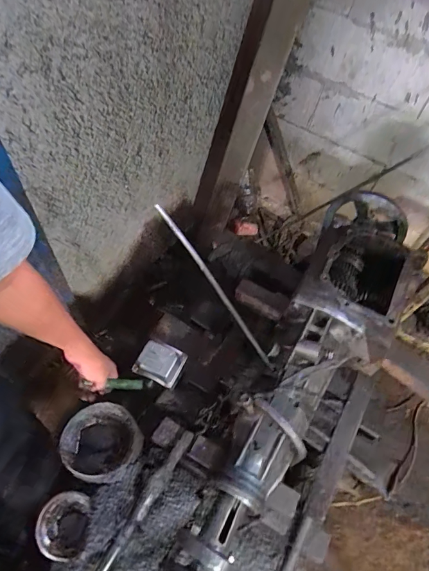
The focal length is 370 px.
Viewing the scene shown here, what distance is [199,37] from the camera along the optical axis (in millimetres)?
1095

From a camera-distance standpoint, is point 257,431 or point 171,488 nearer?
point 257,431

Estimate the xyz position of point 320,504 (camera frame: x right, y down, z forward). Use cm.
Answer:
(18.0, 37.2, 61.9)

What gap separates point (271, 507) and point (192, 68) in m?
1.201

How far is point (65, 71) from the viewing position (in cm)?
80.7

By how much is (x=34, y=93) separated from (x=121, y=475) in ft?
2.512

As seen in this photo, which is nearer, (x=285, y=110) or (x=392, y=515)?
(x=392, y=515)

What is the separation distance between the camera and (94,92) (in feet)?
2.960

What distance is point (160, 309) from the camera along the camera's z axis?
1.526 m

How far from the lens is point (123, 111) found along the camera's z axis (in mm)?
1017

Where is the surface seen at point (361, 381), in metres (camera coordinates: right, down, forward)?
(0.302, 0.197, 0.748)

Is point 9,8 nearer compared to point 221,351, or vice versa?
point 9,8

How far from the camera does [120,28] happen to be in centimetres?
86.4

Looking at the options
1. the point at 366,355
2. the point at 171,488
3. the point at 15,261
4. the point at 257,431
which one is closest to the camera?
the point at 15,261

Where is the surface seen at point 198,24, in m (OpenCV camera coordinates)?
(-0.047, -0.774, 1.083)

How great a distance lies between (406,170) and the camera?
131.9 centimetres

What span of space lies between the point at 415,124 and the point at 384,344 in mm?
919

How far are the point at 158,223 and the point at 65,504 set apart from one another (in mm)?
1095

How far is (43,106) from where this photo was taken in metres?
0.806

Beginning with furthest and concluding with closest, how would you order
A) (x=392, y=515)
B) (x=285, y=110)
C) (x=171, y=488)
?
(x=285, y=110), (x=392, y=515), (x=171, y=488)

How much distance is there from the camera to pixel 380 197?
0.740 metres

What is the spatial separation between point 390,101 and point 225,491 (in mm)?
1275

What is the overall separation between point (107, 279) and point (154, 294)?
0.220 metres
